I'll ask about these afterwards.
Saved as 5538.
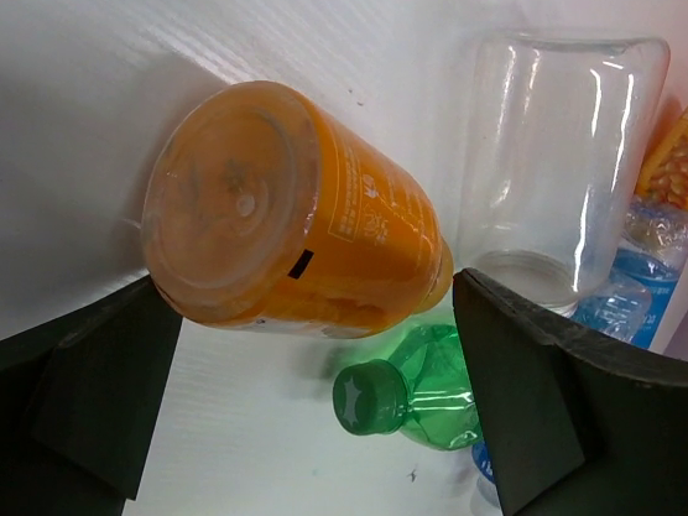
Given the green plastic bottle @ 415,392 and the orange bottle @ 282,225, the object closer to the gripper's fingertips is the orange bottle.
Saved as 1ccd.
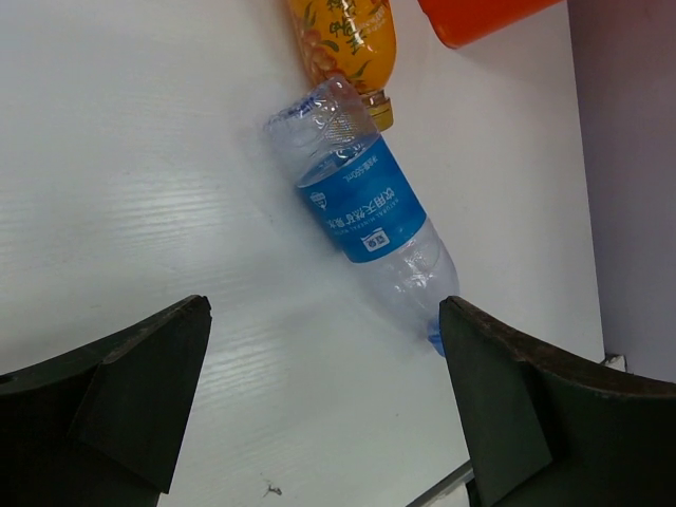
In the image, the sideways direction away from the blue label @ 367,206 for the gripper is left.
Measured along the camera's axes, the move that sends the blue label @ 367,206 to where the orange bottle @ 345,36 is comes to 13mm to the left, 103mm up and 4mm back.
